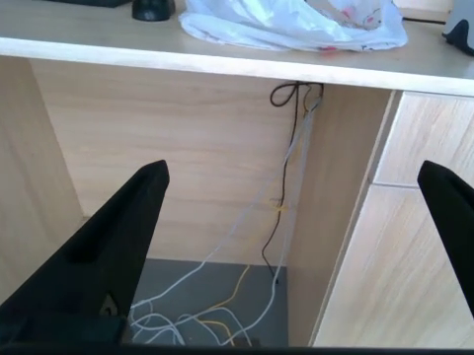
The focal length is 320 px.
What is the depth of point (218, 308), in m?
1.058
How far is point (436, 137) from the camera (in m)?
0.397
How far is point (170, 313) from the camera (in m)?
1.037
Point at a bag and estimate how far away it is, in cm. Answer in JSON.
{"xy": [276, 25], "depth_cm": 33.0}
